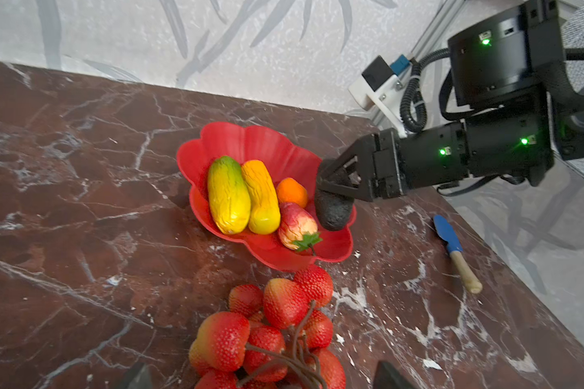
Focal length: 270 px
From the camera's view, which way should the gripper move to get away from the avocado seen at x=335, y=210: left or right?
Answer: left
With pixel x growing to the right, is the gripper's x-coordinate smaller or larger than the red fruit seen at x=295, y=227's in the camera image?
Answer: smaller
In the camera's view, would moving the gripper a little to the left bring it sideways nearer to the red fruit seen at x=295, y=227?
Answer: no
